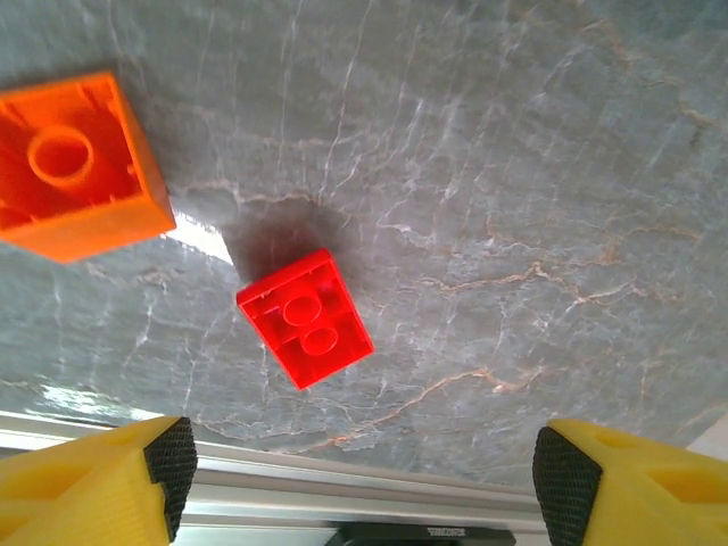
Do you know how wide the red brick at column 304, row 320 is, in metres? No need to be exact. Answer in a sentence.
In reality, the red brick at column 304, row 320 is 0.03 metres wide.

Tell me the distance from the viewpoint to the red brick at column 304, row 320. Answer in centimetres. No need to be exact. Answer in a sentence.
The red brick at column 304, row 320 is at a depth of 15 centimetres.

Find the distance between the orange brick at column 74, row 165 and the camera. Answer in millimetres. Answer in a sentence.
Looking through the camera, the orange brick at column 74, row 165 is about 104 millimetres away.

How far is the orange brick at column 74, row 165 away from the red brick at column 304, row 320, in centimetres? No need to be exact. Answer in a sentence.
Between the orange brick at column 74, row 165 and the red brick at column 304, row 320, the distance is 8 centimetres.

